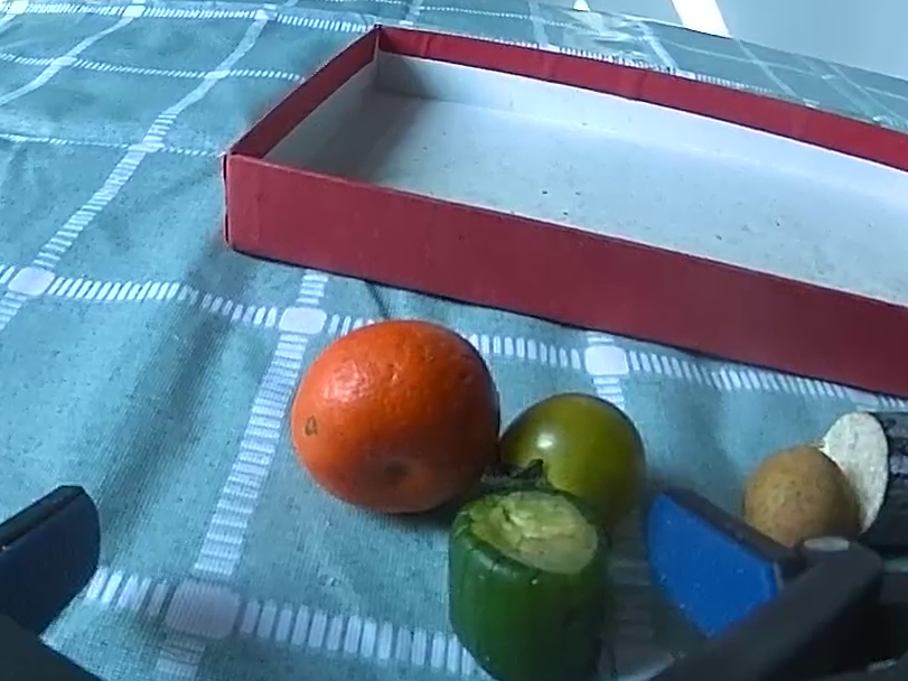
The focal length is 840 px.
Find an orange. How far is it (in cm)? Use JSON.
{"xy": [396, 409], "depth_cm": 16.4}
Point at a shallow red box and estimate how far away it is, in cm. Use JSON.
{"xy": [577, 190], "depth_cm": 33.1}
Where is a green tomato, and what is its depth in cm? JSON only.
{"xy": [589, 449], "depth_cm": 16.8}
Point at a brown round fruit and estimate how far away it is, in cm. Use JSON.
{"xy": [794, 500], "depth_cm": 16.4}
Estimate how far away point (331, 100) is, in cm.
34.8
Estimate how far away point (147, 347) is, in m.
0.221
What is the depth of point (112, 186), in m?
0.305
